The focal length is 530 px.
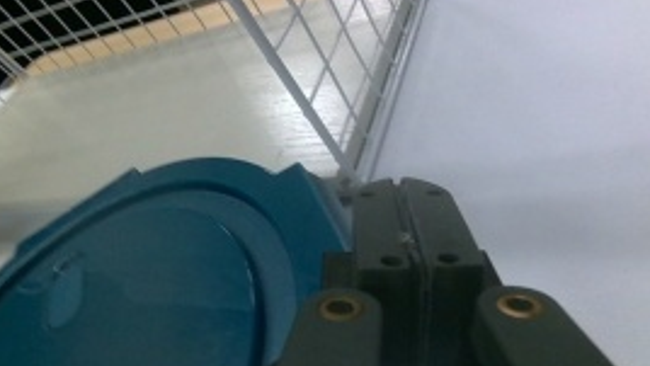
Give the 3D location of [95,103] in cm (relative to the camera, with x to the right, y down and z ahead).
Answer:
(-16.3, -5.7, 38.5)

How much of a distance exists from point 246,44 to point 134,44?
0.456 ft

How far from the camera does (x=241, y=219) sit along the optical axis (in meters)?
0.13

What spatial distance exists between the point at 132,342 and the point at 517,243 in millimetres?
123

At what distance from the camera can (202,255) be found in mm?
120

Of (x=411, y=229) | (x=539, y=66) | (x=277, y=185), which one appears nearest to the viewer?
(x=411, y=229)

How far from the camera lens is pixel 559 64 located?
215mm

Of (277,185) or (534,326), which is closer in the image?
(534,326)

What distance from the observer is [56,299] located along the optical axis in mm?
148

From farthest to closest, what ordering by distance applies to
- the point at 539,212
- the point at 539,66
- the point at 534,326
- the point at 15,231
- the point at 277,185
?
the point at 15,231 > the point at 539,66 > the point at 539,212 > the point at 277,185 > the point at 534,326

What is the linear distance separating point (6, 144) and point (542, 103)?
0.39 metres

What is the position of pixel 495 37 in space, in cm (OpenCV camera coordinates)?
(8.1, -6.9, 24.6)

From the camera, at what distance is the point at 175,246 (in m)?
0.13

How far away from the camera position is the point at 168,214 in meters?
0.15

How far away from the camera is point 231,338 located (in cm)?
9.3

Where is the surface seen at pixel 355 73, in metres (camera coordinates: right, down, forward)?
(0.015, -0.053, 0.258)

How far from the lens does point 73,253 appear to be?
0.543ft

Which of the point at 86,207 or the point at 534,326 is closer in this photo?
the point at 534,326

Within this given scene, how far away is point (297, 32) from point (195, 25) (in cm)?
11.5

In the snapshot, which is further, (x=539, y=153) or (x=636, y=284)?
(x=539, y=153)

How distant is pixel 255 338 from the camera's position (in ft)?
0.30

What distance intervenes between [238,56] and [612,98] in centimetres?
21.5

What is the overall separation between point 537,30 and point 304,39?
129mm
